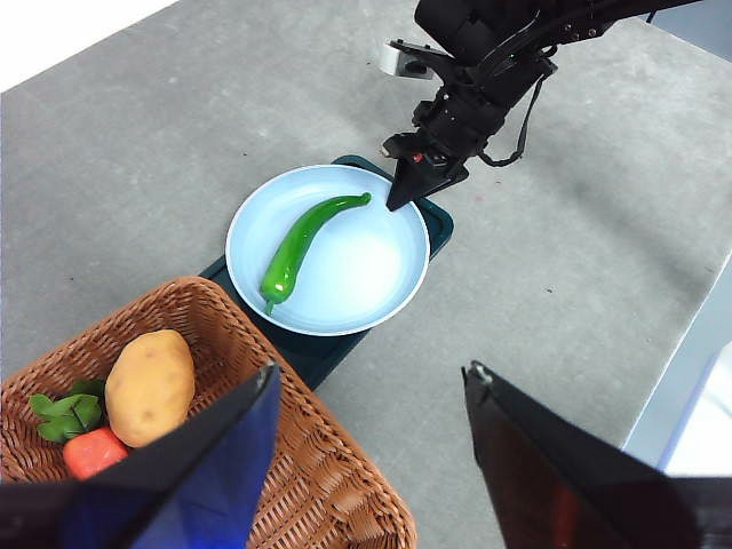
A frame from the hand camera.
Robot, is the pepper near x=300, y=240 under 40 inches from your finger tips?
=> Yep
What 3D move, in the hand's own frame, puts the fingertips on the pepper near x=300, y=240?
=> 3.0 inches left, then 3.1 inches down, then 15.5 inches forward
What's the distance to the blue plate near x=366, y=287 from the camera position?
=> 20.4 inches
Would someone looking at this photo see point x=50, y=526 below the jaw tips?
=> Yep
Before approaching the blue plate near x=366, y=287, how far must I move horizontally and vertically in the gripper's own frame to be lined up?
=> 0.4 inches left, then 4.8 inches down
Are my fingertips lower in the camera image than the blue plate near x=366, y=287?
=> Yep
